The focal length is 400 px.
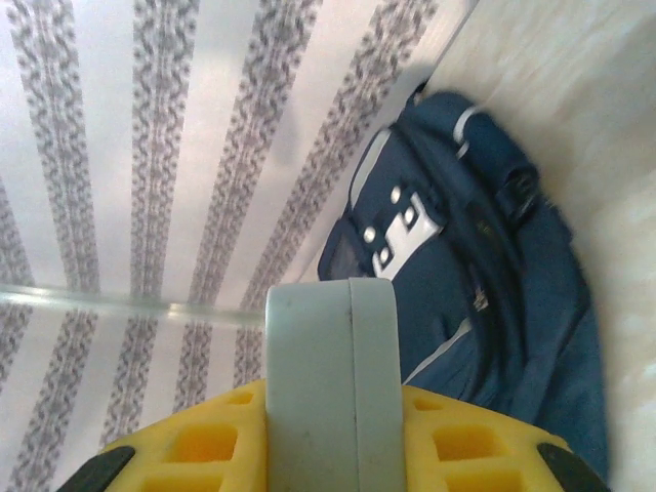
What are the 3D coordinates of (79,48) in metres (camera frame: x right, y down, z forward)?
(-0.311, -0.252, 0.498)

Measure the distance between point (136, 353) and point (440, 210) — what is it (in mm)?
854

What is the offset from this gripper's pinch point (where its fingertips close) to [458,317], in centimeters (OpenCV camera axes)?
(9.7, 1.5, 20.8)

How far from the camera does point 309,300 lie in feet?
0.27

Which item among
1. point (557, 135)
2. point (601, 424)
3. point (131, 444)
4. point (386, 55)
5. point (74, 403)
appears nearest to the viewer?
point (131, 444)

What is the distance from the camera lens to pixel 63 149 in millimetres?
622

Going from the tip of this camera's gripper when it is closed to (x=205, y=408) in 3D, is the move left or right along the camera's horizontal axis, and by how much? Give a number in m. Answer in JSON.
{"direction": "left", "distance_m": 0.024}

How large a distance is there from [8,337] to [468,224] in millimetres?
996

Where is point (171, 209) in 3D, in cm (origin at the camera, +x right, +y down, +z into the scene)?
(-29.0, -7.6, 74.6)

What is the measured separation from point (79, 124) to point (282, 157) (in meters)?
0.30

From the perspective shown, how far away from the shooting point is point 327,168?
68.5cm

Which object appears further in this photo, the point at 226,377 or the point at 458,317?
the point at 226,377

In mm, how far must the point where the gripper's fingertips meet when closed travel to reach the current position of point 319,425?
19

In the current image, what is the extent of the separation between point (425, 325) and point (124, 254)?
28.52 inches

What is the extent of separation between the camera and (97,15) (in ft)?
1.53

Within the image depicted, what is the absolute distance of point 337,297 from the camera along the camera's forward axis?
0.267 ft

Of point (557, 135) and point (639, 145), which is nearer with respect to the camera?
point (639, 145)

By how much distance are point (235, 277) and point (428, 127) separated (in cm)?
64.6

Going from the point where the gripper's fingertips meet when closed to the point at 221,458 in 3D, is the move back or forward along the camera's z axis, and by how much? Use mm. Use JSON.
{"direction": "back", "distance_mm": 22}

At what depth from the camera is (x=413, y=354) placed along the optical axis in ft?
1.14

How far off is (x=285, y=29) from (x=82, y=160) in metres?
0.40

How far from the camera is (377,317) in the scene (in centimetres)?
8.0

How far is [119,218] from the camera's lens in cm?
75.9

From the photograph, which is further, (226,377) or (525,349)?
(226,377)

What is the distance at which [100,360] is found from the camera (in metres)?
0.92

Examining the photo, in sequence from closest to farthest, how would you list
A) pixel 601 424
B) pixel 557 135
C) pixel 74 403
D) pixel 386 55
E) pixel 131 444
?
pixel 131 444, pixel 601 424, pixel 557 135, pixel 386 55, pixel 74 403

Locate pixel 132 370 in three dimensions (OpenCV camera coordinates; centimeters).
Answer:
(-45.3, 27.9, 92.8)
